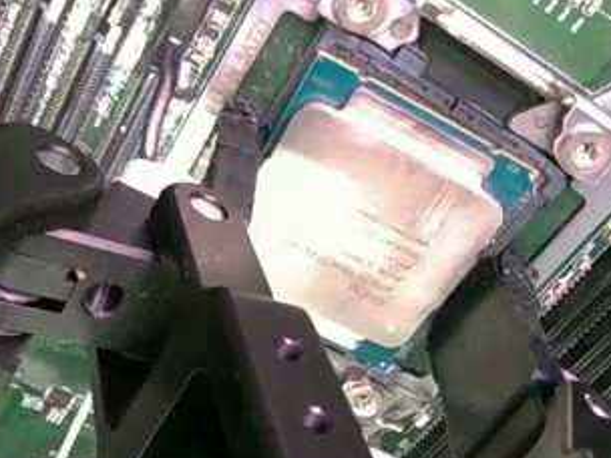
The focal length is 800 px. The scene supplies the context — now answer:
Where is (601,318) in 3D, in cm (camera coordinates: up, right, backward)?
(-1.8, 6.0, -16.2)

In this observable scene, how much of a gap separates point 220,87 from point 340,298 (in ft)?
0.149

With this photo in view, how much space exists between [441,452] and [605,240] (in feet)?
0.206

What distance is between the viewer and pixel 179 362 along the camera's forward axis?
0.092 m

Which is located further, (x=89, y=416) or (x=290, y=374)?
(x=89, y=416)

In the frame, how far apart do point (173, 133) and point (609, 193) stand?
81mm

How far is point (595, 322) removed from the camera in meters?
0.162

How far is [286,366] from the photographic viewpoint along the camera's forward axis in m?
0.081

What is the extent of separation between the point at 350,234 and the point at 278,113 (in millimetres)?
25

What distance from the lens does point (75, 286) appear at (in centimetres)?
10.1

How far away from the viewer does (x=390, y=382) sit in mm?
170

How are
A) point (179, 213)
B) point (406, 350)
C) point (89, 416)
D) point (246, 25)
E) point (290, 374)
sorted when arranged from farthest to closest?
point (89, 416) > point (406, 350) > point (246, 25) > point (179, 213) > point (290, 374)

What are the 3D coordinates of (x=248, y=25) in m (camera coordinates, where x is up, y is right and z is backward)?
(0.034, -0.010, -0.137)

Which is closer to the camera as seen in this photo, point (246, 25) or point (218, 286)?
point (218, 286)

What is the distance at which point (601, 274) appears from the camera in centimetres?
15.7

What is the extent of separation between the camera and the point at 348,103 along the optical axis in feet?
0.450

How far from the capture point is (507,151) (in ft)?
0.465

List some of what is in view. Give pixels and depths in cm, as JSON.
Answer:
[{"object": "cpu", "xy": [378, 207], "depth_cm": 14.4}]
